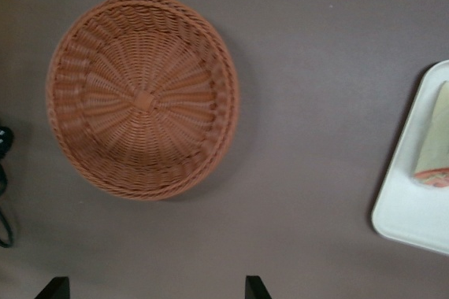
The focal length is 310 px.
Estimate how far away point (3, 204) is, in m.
0.571
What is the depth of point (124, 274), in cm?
54.8
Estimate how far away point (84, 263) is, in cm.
55.9
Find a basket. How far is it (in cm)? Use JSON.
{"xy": [143, 89], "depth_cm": 48.6}
